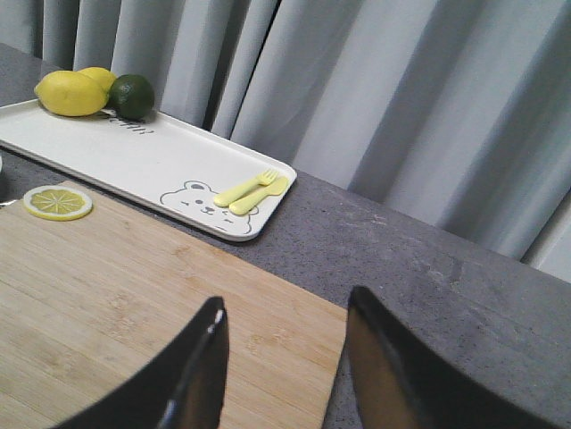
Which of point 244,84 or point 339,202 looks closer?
point 339,202

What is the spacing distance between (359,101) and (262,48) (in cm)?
17.7

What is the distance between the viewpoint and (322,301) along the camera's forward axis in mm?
419

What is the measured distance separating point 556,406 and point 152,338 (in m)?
0.382

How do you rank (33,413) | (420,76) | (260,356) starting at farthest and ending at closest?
(420,76), (260,356), (33,413)

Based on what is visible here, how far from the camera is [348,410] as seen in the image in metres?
0.339

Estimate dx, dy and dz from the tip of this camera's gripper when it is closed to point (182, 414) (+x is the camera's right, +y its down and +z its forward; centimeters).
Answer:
(-1.8, 0.0, -4.9)

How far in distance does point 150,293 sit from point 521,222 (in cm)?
58.4

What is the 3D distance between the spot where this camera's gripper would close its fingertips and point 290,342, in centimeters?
25.6

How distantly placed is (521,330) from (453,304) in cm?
8.3

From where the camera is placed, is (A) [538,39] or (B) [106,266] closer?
(B) [106,266]

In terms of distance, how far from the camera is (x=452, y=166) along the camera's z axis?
0.700 meters

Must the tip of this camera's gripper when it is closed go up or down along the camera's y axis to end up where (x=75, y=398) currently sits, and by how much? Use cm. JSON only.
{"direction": "down", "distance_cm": 8.4}

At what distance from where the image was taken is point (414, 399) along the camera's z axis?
0.066 m

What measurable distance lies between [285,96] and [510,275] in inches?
17.44

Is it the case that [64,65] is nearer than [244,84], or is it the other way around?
[244,84]

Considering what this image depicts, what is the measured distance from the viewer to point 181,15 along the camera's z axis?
751 millimetres

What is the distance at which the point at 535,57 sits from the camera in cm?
60.4

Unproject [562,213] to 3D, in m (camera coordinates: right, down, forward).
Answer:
(0.422, 0.013, 0.669)

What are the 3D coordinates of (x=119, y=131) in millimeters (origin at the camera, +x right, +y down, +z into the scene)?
(-237, -105, 638)

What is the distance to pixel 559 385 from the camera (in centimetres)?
45.1

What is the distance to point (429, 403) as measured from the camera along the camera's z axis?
6.5 centimetres

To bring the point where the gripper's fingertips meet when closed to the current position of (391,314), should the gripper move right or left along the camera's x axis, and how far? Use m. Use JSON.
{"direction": "right", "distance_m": 0.021}

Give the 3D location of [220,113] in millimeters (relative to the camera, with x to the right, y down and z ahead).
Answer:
(-108, -158, 762)

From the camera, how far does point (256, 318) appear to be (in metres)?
0.372

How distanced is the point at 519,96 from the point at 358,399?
64.7 cm

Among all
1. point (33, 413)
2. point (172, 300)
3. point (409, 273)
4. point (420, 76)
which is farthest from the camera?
point (420, 76)
